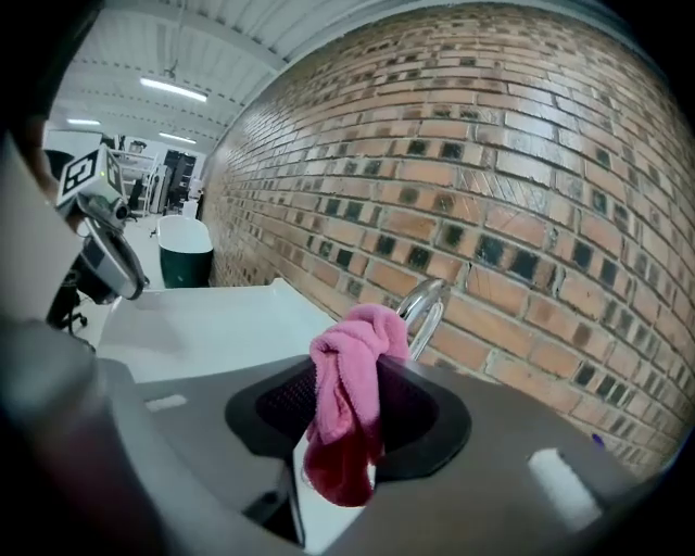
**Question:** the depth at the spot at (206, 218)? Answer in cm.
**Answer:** around 202.2 centimetres

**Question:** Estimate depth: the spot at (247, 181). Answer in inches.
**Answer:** around 36.1 inches

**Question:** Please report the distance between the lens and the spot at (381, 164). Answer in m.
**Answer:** around 0.358 metres

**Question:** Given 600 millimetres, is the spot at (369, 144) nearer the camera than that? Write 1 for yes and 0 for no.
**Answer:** 1

